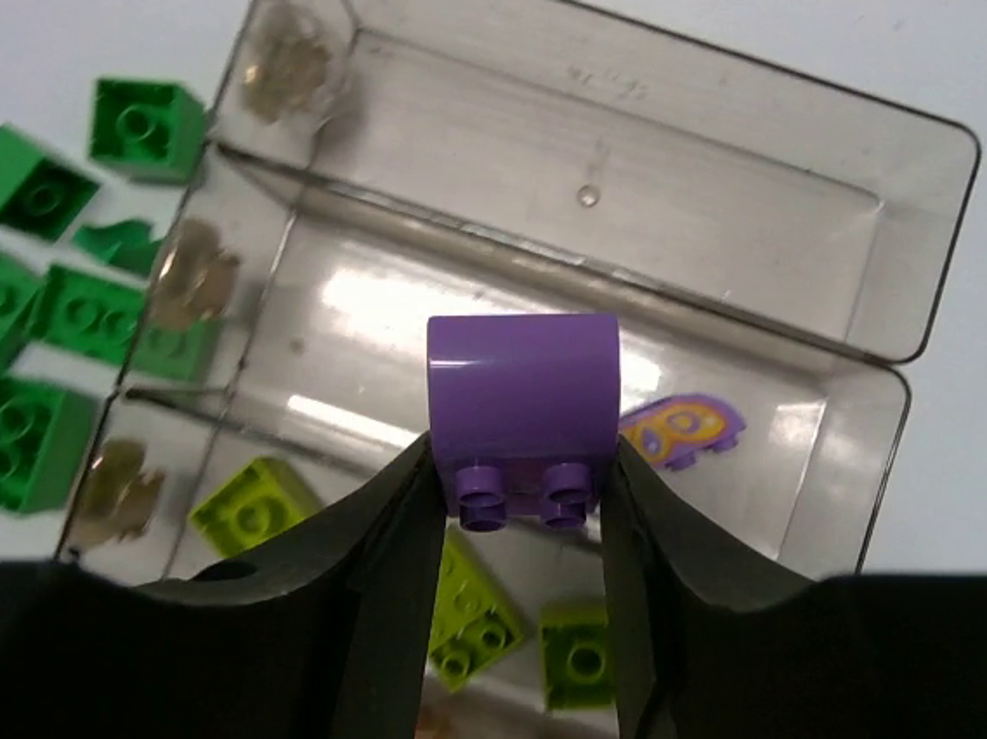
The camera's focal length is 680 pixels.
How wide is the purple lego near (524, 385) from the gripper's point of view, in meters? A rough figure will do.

0.03 m

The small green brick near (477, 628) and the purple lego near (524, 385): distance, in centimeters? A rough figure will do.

15 cm

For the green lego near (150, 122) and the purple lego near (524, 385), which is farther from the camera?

the green lego

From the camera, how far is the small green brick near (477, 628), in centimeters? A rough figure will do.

24 cm

